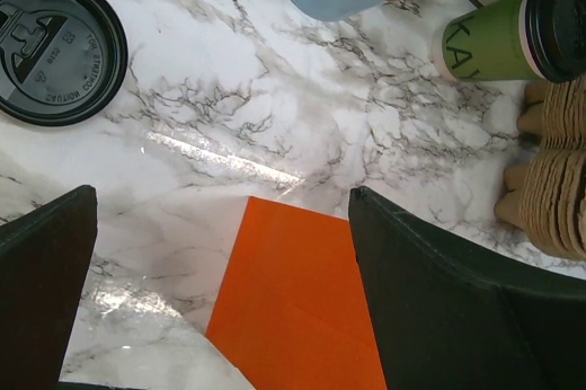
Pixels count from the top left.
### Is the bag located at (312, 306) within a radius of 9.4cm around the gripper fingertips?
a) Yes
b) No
b

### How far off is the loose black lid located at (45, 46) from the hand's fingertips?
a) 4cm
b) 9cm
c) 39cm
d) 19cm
d

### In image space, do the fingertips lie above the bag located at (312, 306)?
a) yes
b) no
a

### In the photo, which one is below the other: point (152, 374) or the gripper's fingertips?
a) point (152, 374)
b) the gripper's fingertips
a

